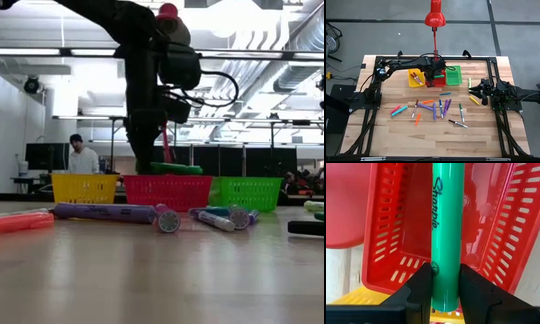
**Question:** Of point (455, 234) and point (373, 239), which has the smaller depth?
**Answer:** point (455, 234)

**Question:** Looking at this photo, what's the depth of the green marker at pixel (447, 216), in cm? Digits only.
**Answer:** 8.2

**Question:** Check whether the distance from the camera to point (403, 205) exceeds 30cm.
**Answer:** no

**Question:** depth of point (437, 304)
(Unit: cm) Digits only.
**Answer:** 9.2

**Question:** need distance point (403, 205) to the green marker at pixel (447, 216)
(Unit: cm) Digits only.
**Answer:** 8.6

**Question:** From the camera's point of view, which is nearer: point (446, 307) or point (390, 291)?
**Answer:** point (446, 307)

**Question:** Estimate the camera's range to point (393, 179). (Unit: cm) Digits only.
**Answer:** 12.9

